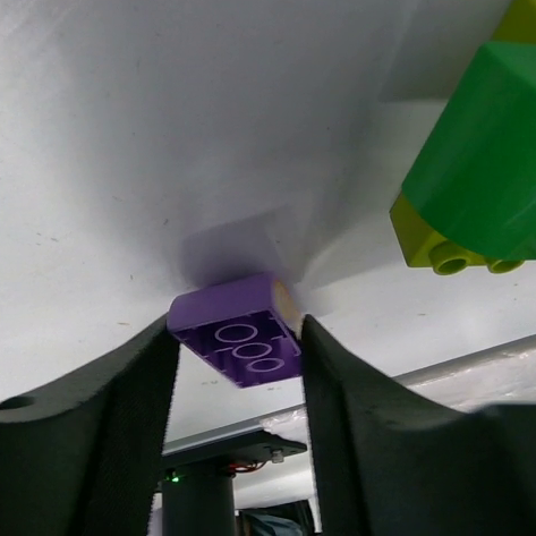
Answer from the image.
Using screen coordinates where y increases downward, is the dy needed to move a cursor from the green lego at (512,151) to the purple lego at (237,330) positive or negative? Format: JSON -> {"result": "positive"}
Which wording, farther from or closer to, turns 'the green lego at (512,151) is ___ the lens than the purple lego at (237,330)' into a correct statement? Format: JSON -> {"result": "closer to"}
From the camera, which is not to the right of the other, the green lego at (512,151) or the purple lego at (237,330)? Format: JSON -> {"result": "the purple lego"}
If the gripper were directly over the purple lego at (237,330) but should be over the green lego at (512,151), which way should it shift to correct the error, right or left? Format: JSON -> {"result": "right"}
